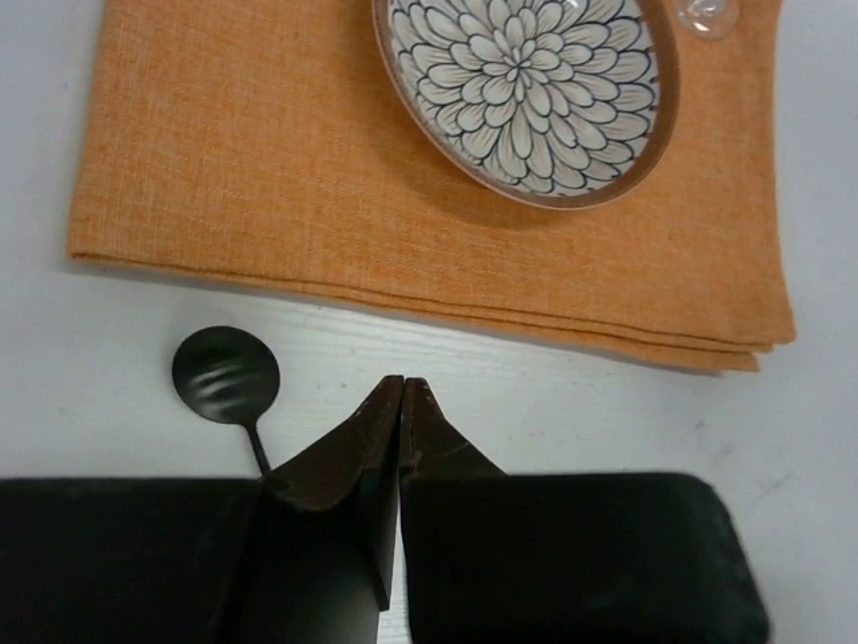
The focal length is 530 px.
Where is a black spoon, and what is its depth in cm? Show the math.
Pixel: (224, 368)
Opposite edges: (213, 420), (273, 354)
Span in pixels = sqrt((273 - 213)**2 + (420 - 354)**2) = 89 px
Real span ~ 4.3 cm
Depth = focal length * real span / span in pixels = 530 * 4.3 / 89 = 25.6 cm
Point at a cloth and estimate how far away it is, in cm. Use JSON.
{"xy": [258, 154], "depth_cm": 27.1}
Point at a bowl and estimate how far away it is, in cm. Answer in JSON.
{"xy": [546, 97], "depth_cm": 33.6}
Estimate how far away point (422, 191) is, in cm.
30.6
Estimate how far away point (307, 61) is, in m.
0.289
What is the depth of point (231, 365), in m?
0.255
